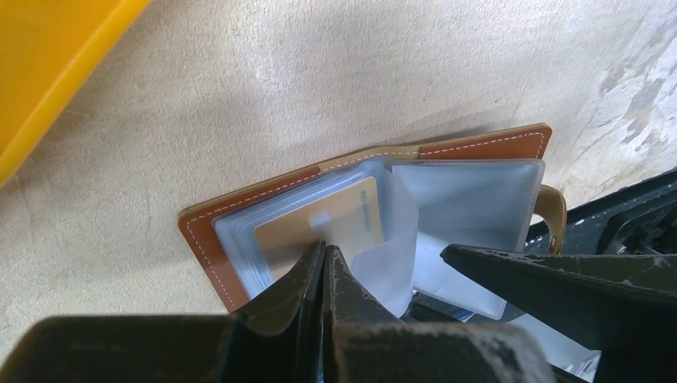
Question: I'm trying to tell which is farther from the camera, pixel (512,273) or pixel (214,69).
[1] pixel (214,69)
[2] pixel (512,273)
Answer: [2]

Question: In terms of depth, which comes first from the camera: pixel (364,270) or pixel (583,259)?
[1] pixel (583,259)
[2] pixel (364,270)
Answer: [1]

Question: How far is pixel (295,222) from me, looking through this camera?
[1] 264 mm
[2] 140 mm
Answer: [2]

Question: distance from camera to pixel (311,247)?
[1] 98 mm
[2] 70 mm
[3] 139 mm
Answer: [3]

Question: Camera distance of pixel (332,312)?
[1] 40 mm
[2] 76 mm
Answer: [2]

Question: How far is pixel (512,273) from pixel (364,270)?
[1] 68 mm
[2] 108 mm
Answer: [1]

